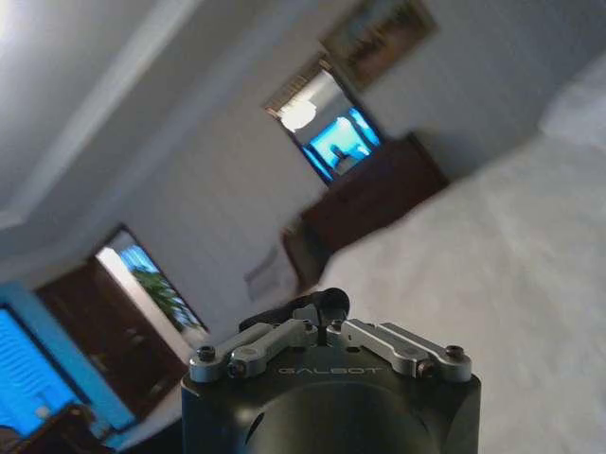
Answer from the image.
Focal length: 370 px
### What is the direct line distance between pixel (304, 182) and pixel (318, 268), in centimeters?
86.8 cm.

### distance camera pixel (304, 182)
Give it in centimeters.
365.0 cm.

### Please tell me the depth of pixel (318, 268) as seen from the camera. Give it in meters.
3.400 m.

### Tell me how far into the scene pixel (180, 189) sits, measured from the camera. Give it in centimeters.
408.2 cm.

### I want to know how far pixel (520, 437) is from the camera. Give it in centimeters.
37.0 cm.

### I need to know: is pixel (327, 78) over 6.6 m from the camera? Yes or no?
No.

